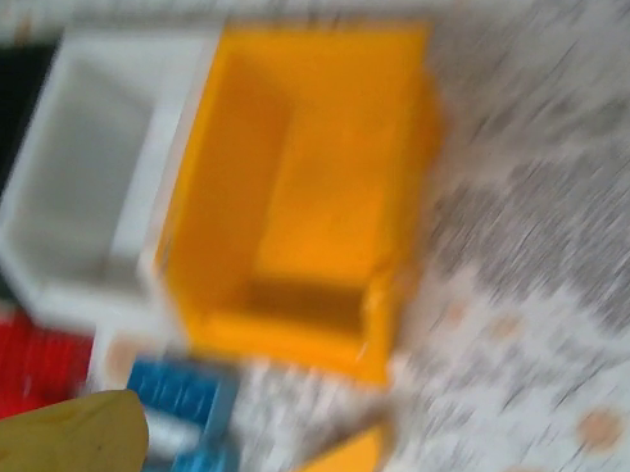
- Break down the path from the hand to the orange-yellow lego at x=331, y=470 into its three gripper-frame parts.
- Left 1.1 in, down 5.8 in, forward 4.0 in.
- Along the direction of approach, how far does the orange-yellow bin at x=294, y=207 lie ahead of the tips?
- 9.1 in.
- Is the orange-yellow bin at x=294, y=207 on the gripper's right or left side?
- Left.
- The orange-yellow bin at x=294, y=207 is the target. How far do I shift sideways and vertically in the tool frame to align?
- Left 2.4 in, down 2.4 in.
